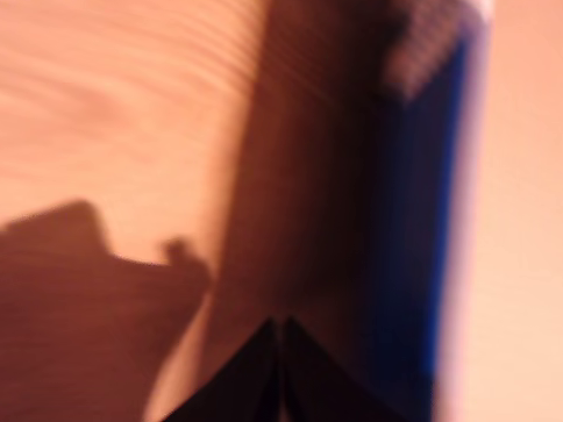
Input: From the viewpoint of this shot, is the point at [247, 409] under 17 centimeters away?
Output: yep
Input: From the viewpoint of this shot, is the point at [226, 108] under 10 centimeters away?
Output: nope
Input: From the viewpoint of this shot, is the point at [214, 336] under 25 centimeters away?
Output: yep
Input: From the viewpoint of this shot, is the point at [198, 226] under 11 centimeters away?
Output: nope
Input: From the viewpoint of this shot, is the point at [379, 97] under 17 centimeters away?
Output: nope
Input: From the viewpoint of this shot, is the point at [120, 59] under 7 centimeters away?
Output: nope
